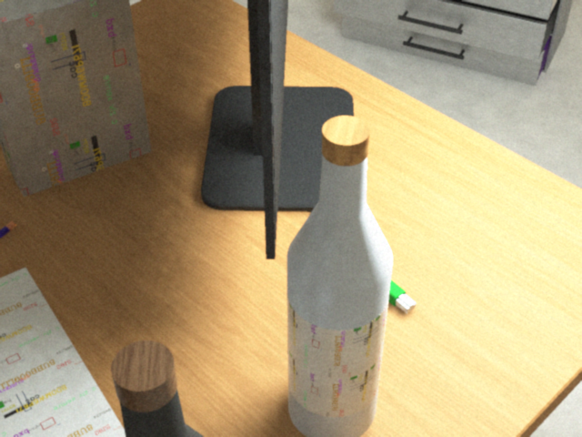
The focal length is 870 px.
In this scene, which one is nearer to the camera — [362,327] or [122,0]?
[362,327]

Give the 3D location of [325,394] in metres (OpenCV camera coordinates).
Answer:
(0.027, 0.137, 0.682)

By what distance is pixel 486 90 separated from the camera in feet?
6.951

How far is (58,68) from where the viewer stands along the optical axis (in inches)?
34.52

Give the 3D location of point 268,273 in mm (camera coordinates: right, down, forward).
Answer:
(-22, 55, 869)

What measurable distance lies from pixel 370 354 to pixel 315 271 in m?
0.100

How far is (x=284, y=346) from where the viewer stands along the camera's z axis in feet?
2.636

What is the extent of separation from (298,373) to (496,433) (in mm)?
185

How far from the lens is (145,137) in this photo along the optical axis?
0.989 meters

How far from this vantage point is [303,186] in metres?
0.948

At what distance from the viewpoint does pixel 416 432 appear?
737 mm

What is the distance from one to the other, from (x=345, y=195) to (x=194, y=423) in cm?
28.5

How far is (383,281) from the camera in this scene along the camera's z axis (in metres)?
0.611

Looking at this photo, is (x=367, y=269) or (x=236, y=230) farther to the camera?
(x=236, y=230)

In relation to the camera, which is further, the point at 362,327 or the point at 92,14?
the point at 92,14

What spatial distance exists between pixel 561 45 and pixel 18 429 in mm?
1888

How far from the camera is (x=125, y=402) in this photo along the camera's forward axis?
418 millimetres

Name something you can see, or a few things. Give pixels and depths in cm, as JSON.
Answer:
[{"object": "bottle", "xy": [337, 295], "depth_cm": 60.0}]
